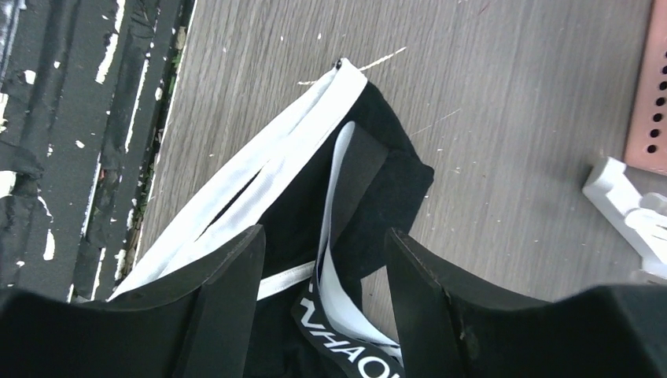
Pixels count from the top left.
**Work out how far left or right the white clip at [635, 213] is from the claw.
A: left: 0.297 meters
B: right: 0.297 meters**
B

**Teleop check — nudging the hand 0.046 meters forward, would it still be short of the white clip at [635, 213]?
A: No
B: Yes**
B

